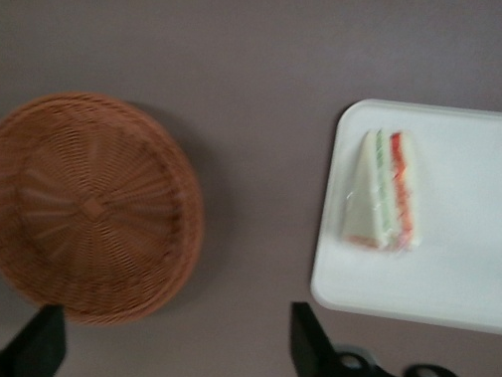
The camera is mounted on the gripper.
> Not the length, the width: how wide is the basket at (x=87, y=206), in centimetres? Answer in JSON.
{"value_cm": 29.2}
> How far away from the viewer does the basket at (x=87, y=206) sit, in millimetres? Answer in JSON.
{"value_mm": 501}
